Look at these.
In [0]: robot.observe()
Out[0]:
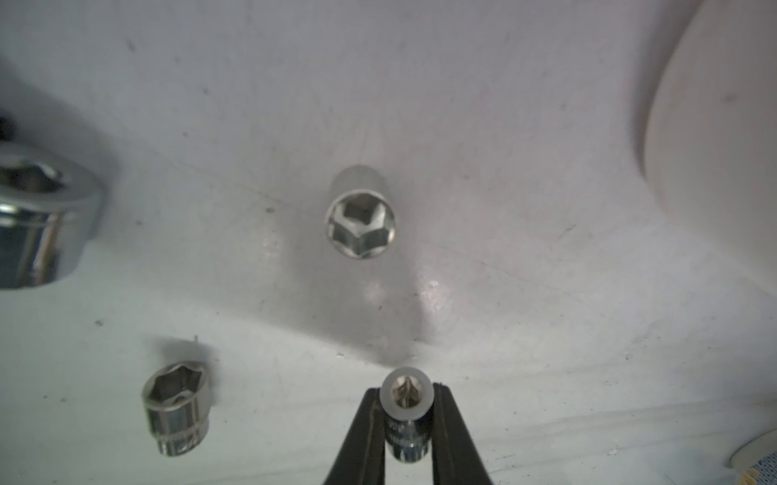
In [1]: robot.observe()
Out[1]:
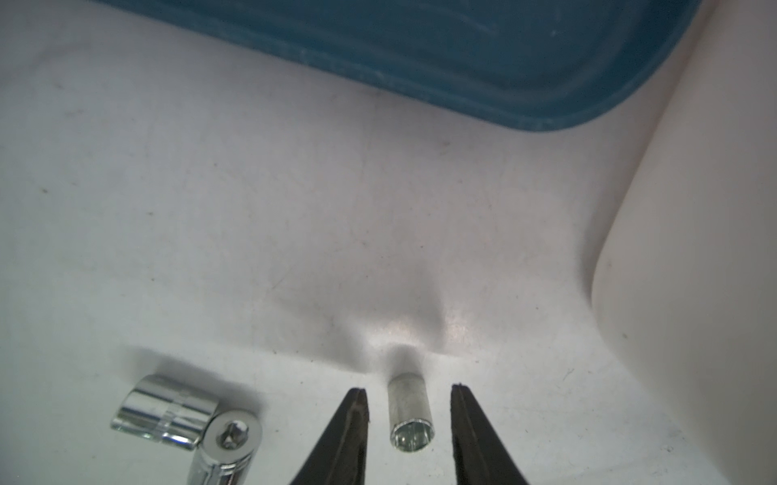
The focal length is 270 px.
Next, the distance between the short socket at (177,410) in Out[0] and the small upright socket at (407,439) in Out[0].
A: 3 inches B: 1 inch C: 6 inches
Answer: A
